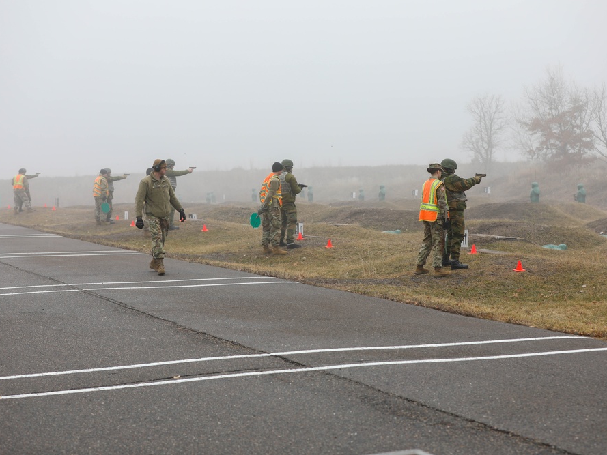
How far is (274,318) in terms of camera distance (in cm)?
1057

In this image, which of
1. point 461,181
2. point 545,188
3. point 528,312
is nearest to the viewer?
point 528,312

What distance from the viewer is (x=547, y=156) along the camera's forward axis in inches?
2950

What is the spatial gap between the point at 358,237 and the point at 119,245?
25.9ft

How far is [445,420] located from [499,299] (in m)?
8.20

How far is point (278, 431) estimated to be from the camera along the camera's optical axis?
5584 mm

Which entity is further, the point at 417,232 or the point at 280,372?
the point at 417,232

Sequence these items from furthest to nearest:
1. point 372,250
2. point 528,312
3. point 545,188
point 545,188, point 372,250, point 528,312

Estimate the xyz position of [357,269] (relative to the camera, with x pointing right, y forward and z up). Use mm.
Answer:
(1279, 17974, -1004)

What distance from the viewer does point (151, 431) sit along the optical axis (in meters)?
5.55

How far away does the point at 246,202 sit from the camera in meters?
55.2

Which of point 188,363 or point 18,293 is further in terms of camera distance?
point 18,293

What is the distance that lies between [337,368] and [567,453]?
283 centimetres

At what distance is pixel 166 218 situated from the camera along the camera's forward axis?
646 inches

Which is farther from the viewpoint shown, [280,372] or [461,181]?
[461,181]

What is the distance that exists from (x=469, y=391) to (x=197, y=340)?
3.46 metres

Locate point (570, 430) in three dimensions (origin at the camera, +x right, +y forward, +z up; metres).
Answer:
(1.97, 5.59, -1.50)

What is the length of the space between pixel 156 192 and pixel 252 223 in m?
4.09

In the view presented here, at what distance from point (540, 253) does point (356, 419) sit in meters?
16.1

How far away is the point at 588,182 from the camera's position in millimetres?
58906

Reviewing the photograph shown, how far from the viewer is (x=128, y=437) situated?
5421 millimetres

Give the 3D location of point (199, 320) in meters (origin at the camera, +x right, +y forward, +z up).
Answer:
(-1.40, 10.22, -1.25)

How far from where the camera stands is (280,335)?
9.22 m
